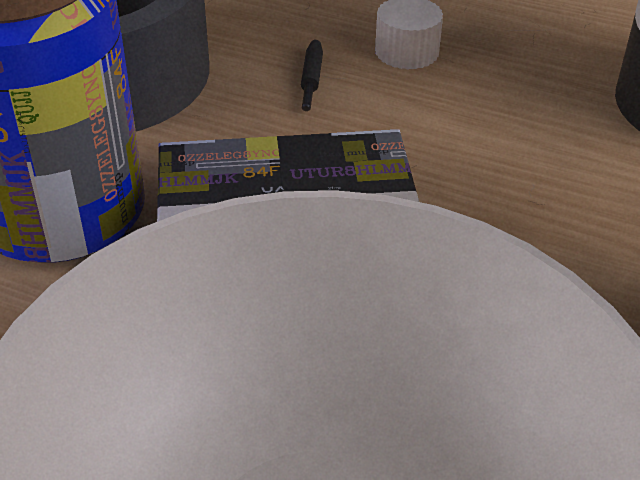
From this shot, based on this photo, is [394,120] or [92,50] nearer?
[92,50]

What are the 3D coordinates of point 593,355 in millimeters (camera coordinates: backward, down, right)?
(-270, 32, 75)

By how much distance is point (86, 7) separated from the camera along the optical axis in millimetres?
305

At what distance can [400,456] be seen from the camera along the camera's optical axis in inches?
11.70

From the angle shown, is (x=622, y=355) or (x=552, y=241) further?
(x=552, y=241)

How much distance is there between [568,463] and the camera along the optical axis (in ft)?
0.893

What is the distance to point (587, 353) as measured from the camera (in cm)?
27.2

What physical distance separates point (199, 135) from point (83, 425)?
0.173 m

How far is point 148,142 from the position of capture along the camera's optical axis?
0.416 m

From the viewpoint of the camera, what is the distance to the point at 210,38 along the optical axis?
1.562 ft

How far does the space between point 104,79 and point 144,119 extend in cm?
9.8

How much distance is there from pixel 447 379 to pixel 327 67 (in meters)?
0.203

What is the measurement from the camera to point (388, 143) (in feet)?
1.216

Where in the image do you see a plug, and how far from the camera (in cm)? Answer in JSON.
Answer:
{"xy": [311, 72], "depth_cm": 44.1}

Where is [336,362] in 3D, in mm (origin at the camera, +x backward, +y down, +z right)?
(-310, 39, 5)

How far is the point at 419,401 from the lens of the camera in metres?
0.303

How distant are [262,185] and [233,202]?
0.060 metres

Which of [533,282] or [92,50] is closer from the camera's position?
[533,282]
